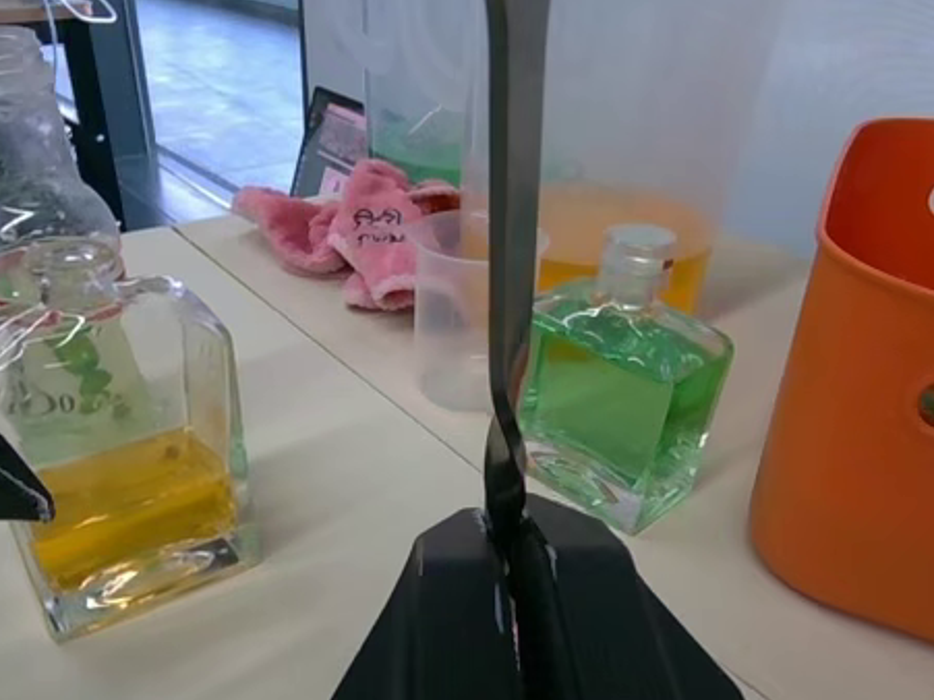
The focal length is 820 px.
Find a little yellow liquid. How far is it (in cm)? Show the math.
Position in the image: (146, 496)
Edges: (31, 540), (224, 470)
Apparent size = √((224 - 31)² + (540 - 470)²) = 205 px
Actual size ≈ 7.2 cm
Distance = focal length · actual size / apparent size = 820 · 7.2 / 205 = 28.8 cm
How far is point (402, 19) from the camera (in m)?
0.546
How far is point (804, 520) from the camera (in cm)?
32.7
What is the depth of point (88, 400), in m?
0.272
